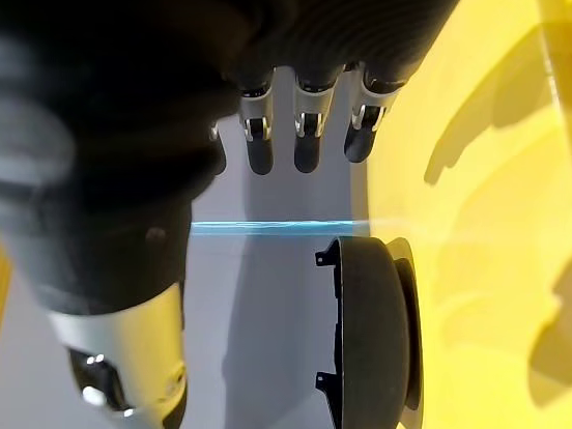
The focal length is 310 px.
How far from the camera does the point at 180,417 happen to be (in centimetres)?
10.3

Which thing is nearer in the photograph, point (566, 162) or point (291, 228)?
point (566, 162)

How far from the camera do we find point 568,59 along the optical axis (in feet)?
0.41

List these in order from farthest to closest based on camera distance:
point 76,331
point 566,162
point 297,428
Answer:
point 297,428, point 566,162, point 76,331

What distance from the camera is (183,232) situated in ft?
0.22

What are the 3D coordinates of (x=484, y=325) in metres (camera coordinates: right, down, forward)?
(0.106, 0.060, 0.168)

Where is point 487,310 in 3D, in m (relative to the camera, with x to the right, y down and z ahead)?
(0.107, 0.051, 0.167)

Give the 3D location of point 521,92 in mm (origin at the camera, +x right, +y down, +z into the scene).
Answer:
(108, -56, 145)

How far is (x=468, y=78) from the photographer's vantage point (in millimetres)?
173

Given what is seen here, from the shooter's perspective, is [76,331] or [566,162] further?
[566,162]

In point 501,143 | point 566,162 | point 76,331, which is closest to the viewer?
point 76,331

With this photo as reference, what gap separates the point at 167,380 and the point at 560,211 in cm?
15.0

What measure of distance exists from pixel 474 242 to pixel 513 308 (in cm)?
4.4

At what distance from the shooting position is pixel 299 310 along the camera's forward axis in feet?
2.50

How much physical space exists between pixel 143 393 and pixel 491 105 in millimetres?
200

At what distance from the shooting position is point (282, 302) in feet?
2.53

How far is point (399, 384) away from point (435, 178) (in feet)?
0.50

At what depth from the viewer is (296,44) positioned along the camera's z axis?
0.217 ft

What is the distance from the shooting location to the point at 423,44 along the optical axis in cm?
7.2

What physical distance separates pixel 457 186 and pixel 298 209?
2.086 ft

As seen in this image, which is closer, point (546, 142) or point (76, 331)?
point (76, 331)

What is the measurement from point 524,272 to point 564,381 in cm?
4.5

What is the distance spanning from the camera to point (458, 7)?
0.16 meters
